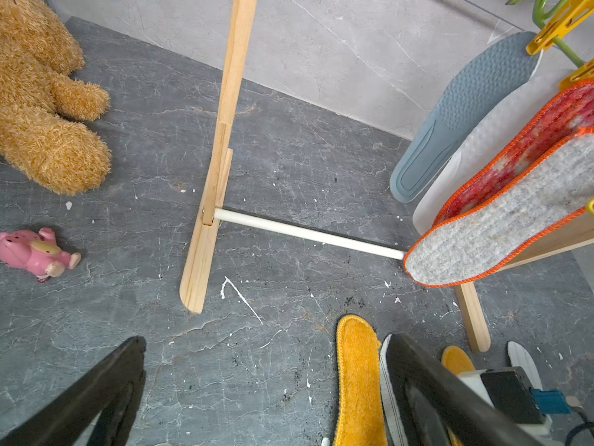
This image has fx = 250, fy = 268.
1. Relative to the grey felt orange-rimmed insole located at <513, 216>, is the camera's pointing error a leftward one?
yes
2. Suppose the camera faces due south. Is the pink toy located at <35, 258> on the east or west side of the grey felt orange-rimmed insole located at <513, 216>?
east
